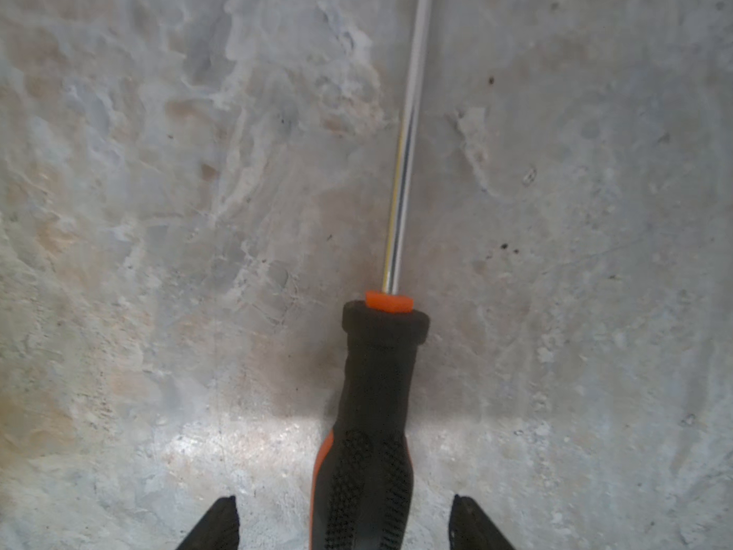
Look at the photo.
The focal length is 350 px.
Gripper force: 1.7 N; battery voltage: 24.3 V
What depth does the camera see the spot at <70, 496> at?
approximately 4.8 in
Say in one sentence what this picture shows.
It shows a screwdriver lying on a worn, mottled surface, with the tips of a gripper on either side of its handle.
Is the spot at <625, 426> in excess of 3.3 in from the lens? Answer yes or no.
yes
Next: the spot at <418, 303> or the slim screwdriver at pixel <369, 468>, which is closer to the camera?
the slim screwdriver at pixel <369, 468>
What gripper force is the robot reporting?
The gripper force is 1.7 N.
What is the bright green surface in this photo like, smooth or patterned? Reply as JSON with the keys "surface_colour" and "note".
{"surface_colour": "grey", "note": "The surface is not bright green; it is mottled grey with brownish patches."}
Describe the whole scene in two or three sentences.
A screwdriver with a black and orange handle and a shiny metal shaft lies on a mottled grey surface with brownish patches. Its shaft points toward the top of the picture, and both ends of the tool run out of view. Two dark gripper tips show at the bottom edge, one on either side of the handle.
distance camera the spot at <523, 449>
approximately 4.8 in
